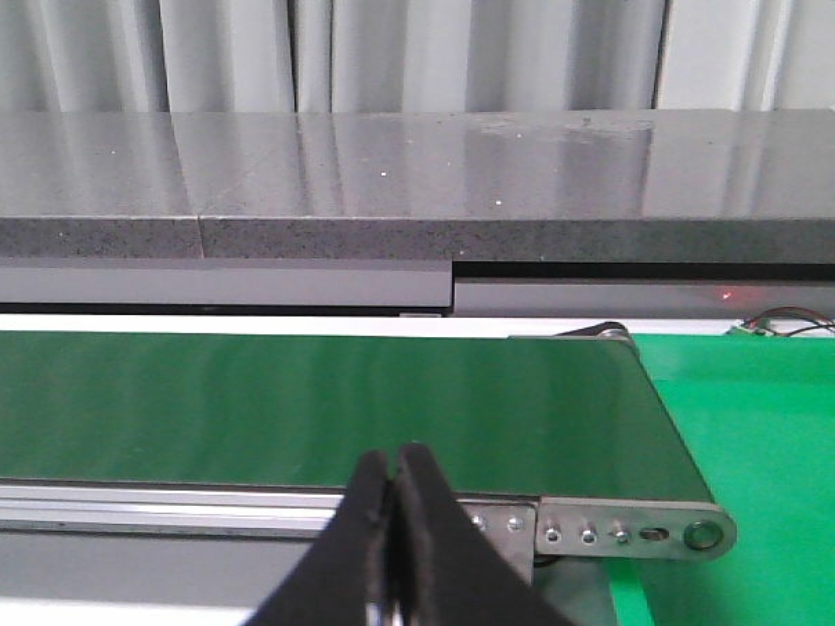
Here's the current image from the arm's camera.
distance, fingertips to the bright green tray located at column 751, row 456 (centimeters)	38.0
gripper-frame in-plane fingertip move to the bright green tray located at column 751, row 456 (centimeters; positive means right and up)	[21.8, -15.8]
